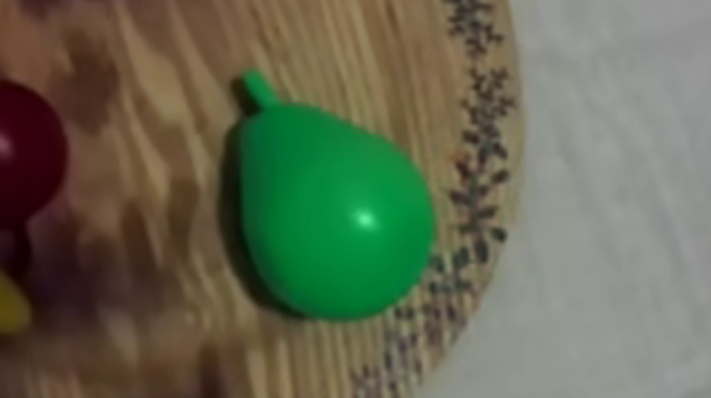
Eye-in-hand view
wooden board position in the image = 150,374
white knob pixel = Not in this picture
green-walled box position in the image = No green-walled box in this image
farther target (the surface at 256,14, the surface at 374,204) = The surface at 256,14
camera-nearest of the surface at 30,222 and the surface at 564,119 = The surface at 30,222
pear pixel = 332,211
